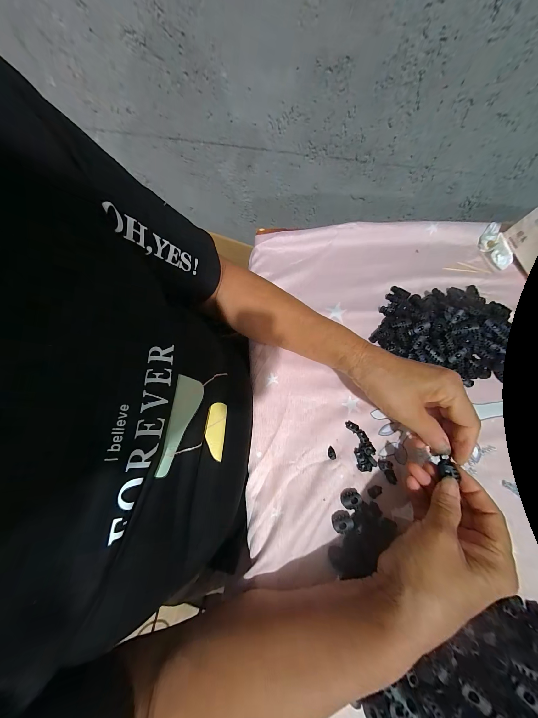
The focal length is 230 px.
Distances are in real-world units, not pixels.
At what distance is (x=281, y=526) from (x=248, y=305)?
0.26m

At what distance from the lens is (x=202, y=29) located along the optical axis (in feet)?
1.43

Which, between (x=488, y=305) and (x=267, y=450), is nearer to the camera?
(x=267, y=450)

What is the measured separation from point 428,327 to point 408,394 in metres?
0.17

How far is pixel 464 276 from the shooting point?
393 millimetres

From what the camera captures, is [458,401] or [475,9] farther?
[475,9]

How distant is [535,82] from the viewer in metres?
0.45

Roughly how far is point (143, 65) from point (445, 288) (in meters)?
0.77

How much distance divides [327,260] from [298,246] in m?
0.06

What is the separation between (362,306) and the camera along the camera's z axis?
1.199ft

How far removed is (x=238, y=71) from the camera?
485 mm

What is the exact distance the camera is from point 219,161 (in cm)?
63.6

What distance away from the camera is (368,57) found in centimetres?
44.6

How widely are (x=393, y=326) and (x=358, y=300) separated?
69 millimetres

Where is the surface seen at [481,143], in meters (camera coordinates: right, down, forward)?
(0.504, -0.511, 0.540)

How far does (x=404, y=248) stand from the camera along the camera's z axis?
40.8 centimetres

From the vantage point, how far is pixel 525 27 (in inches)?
15.55

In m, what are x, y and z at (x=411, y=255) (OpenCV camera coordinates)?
(0.255, -0.184, 0.406)

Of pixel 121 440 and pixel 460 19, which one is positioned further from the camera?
pixel 460 19

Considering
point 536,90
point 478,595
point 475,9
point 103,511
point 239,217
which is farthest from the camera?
point 239,217

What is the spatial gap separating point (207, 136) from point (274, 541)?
0.86 meters

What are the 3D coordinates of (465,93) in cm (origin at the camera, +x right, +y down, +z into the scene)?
(40.8, -55.0, 47.3)

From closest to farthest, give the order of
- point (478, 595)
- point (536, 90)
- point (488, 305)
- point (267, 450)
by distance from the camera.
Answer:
1. point (478, 595)
2. point (267, 450)
3. point (488, 305)
4. point (536, 90)
